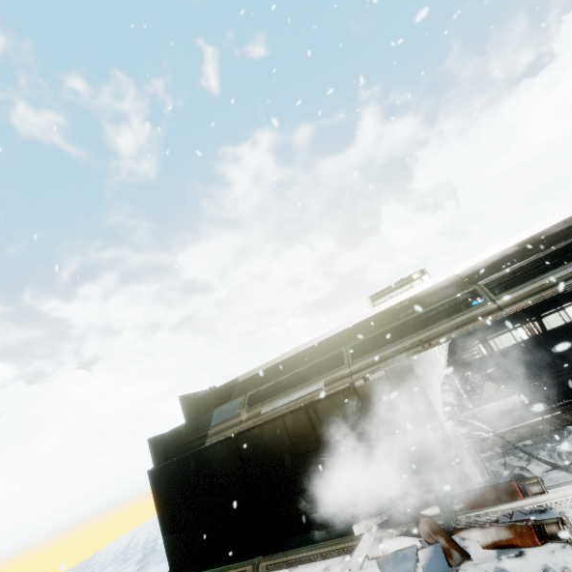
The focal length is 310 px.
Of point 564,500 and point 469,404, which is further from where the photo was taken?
point 469,404

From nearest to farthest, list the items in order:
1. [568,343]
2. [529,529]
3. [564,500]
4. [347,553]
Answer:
1. [529,529]
2. [564,500]
3. [347,553]
4. [568,343]

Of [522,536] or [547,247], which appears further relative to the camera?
[547,247]

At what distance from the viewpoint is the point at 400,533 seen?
5777 millimetres

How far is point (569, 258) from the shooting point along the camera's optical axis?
11.7m

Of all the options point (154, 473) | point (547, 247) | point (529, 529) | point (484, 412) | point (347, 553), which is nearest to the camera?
point (529, 529)

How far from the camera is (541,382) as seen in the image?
1122 cm

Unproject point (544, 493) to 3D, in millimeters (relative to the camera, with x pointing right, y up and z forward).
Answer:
(4188, -3376, 4976)

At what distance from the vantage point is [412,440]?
22.0ft

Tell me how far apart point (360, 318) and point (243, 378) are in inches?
204

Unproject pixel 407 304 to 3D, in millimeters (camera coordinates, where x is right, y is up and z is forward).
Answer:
(3689, -606, 9429)

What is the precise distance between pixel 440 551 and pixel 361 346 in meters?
8.09

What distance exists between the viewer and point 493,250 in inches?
359

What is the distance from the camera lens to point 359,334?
9.63 m

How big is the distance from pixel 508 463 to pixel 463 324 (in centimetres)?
299

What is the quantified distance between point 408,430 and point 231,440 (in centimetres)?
464

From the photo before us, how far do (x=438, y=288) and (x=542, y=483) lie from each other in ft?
17.1

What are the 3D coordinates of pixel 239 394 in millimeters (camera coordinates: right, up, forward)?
(-1698, -3968, 11095)

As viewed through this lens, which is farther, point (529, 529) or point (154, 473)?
point (154, 473)

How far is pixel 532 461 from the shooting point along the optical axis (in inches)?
234

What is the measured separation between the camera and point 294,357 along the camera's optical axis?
1096 centimetres

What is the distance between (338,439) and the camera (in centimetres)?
720

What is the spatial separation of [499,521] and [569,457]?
6.02ft
